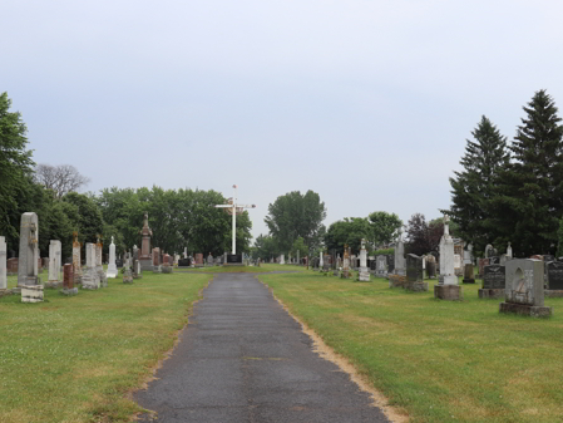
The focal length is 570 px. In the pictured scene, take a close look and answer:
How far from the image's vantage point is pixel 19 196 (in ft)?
152

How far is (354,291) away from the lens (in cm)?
2552

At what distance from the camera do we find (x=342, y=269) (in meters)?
40.4

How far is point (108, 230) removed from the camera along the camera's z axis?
77.7 m

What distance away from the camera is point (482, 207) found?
54.9 m

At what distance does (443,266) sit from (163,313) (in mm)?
10277

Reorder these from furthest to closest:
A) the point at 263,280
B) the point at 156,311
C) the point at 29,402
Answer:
the point at 263,280
the point at 156,311
the point at 29,402

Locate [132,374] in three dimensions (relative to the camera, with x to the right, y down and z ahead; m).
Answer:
(-2.10, 2.29, 7.93)

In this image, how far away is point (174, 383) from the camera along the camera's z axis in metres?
7.70

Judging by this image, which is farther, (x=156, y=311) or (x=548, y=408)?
(x=156, y=311)

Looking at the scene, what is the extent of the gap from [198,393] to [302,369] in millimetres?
2139

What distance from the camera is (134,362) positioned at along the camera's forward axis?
8800 millimetres

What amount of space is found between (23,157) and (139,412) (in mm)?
36036

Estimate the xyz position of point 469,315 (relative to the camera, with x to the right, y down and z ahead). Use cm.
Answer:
(493, 274, 1526)

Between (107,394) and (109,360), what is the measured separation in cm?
205

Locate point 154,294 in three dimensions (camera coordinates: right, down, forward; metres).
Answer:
(-5.17, 3.38, 23.06)

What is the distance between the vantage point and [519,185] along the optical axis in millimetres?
50240

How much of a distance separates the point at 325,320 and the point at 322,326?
124 centimetres

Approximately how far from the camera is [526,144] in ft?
168

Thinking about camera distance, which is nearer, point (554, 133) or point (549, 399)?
point (549, 399)

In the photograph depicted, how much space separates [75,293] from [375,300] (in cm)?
1103

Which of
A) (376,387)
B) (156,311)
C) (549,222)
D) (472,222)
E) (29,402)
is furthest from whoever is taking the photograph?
(472,222)
